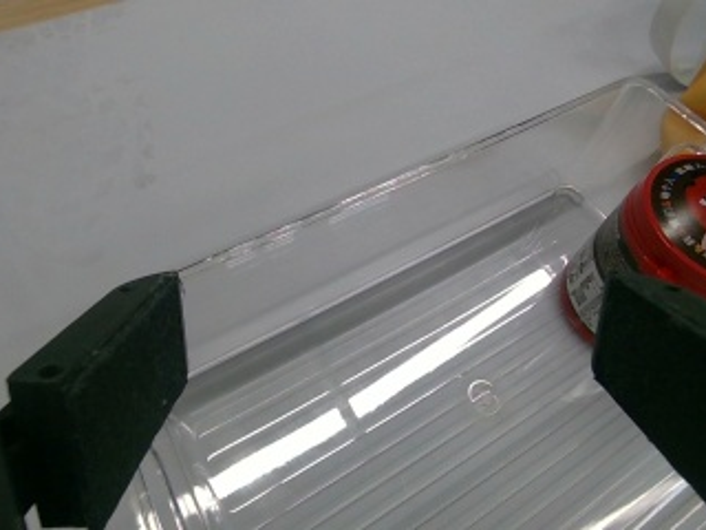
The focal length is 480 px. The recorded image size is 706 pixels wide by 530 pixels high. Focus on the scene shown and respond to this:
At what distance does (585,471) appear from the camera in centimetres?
20.4

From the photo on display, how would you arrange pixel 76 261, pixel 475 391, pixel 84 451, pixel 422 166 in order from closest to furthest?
1. pixel 84 451
2. pixel 475 391
3. pixel 76 261
4. pixel 422 166

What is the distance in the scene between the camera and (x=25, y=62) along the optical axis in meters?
0.32

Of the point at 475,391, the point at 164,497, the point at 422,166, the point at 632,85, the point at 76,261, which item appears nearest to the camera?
the point at 164,497

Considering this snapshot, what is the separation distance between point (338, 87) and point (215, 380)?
0.687ft

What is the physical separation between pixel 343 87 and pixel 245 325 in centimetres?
18.1

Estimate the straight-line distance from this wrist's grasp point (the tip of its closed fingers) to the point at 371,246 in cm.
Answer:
14.4

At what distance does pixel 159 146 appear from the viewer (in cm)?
28.5

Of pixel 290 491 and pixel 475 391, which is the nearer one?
pixel 290 491

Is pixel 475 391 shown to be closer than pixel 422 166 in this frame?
Yes

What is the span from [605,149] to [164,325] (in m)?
0.30

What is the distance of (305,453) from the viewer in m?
0.20

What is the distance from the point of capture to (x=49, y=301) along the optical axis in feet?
0.75

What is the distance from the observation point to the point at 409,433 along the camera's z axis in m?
0.21

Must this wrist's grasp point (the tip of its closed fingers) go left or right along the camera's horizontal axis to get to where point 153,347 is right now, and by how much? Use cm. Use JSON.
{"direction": "left", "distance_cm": 4.0}

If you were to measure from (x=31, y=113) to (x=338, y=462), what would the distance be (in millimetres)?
280

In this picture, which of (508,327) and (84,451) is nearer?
(84,451)

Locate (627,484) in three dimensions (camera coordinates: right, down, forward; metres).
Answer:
(0.115, 0.092, 0.202)

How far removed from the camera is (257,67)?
32.7 centimetres

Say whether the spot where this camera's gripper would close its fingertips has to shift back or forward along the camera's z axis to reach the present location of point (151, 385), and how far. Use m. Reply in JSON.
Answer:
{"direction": "back", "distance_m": 0.034}

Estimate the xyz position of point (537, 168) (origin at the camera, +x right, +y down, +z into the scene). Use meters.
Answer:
(0.111, -0.058, 0.293)

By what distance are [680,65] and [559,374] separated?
0.784 ft

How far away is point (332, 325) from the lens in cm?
23.1

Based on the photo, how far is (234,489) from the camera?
0.19 m

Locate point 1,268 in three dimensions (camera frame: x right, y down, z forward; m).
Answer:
(-0.179, 0.002, 0.237)

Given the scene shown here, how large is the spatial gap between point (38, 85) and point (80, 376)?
0.33 m

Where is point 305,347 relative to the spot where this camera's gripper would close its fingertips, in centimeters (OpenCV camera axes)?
(-2.8, 3.1, 11.1)
